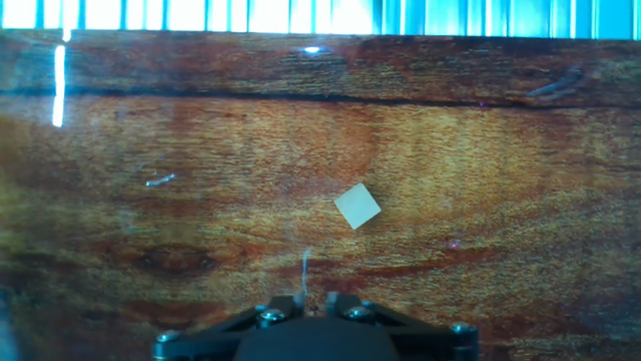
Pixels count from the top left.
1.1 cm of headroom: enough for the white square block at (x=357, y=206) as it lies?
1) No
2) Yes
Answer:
1
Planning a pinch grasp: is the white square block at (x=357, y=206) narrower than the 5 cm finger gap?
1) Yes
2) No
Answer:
1
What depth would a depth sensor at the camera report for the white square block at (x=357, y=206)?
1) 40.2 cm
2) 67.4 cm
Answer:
1
